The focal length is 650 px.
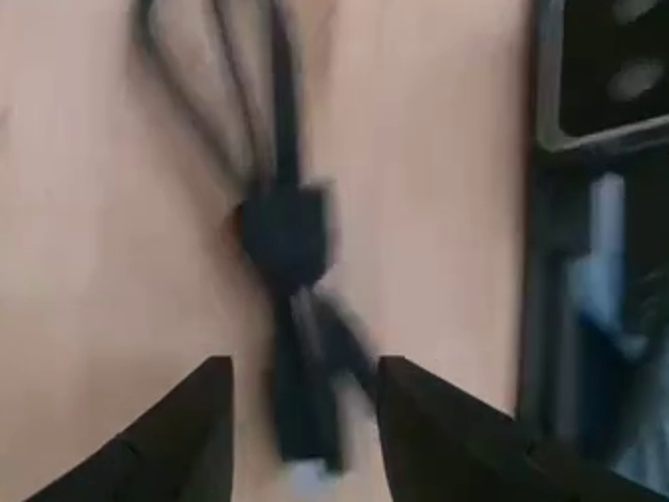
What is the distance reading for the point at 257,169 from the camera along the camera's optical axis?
0.131 m

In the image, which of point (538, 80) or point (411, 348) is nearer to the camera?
point (411, 348)

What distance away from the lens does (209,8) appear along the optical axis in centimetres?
13.5

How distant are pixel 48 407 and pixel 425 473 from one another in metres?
0.067

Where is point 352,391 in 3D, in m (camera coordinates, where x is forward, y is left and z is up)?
(0.138, -0.003, -0.030)

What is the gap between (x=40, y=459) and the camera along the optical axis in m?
0.107

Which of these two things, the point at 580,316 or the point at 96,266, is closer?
the point at 96,266

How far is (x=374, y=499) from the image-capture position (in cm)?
14.1

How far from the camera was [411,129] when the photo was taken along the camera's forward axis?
0.158 m

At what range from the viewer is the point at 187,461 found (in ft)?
0.218

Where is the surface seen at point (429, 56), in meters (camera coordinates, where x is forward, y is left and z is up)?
(0.164, -0.023, 0.048)

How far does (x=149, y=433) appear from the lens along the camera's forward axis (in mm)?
73

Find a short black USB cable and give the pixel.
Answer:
[286, 235]

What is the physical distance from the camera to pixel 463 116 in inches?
6.59

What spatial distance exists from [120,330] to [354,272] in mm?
54

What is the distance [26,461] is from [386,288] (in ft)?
0.273

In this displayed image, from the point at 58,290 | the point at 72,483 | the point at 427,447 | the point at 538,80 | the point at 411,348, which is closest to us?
the point at 72,483

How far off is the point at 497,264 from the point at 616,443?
0.182 ft
